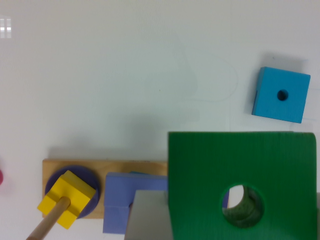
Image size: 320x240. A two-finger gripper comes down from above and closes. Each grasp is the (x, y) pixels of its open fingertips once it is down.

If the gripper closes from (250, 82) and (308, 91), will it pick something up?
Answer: Yes

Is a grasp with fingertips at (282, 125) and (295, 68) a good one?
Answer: Yes

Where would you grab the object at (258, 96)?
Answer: [[248, 90], [307, 100]]

